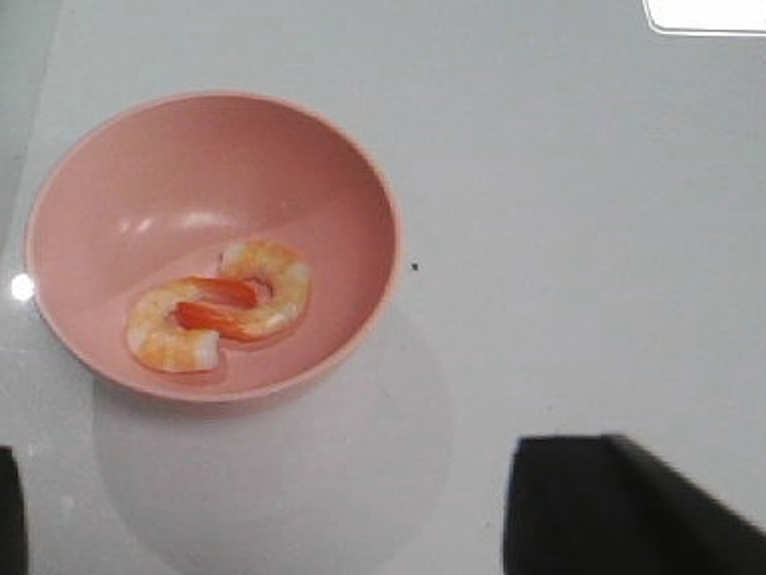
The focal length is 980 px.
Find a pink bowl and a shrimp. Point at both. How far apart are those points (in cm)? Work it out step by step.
Pink bowl: at (186, 176), depth ≈ 40.4 cm
Shrimp: at (261, 261), depth ≈ 40.0 cm
Gap across the image ≈ 4.7 cm
Depth gap = 40.4 − 40.0 = 0.4 cm
Total distance = √(gap across the image² + depth gap²) = √(4.7² + 0.4²) = 4.7 cm
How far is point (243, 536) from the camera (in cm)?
35.4
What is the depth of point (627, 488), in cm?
9.6
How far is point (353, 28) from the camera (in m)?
0.496
